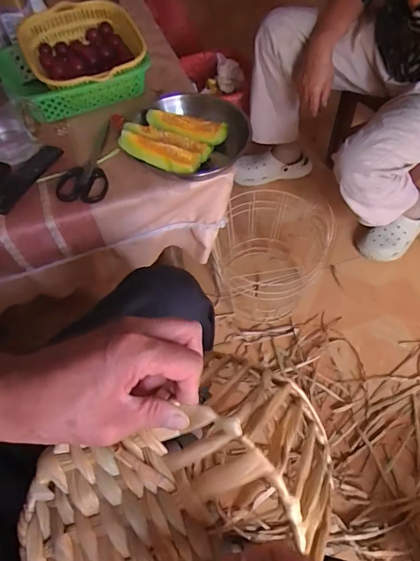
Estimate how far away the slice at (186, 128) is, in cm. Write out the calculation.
Edge pixels: (145, 120), (226, 136)
Physical size: about 14.1 cm
Size in the image = sqrt((226 - 145)^2 + (136 - 120)^2) = 83 px
Focal length: about 390 px
Distance = focal length * physical size / size in the image = 390 * 14.1 / 83 = 66.3 cm
